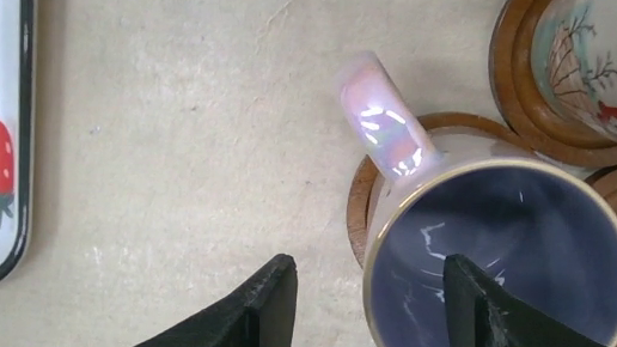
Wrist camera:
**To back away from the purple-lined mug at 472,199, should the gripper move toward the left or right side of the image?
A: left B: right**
A

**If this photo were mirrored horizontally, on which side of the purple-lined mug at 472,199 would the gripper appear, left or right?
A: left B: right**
B

